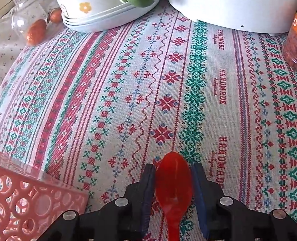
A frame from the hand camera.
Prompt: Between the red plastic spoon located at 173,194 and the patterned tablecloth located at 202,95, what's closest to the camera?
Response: red plastic spoon

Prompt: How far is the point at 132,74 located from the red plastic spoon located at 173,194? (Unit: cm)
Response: 12.2

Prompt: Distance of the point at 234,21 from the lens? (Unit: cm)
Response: 15.7

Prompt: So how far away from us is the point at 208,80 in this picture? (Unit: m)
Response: 0.153

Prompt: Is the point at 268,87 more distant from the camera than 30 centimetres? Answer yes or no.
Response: No.

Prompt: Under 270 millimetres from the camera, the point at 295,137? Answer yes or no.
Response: Yes.

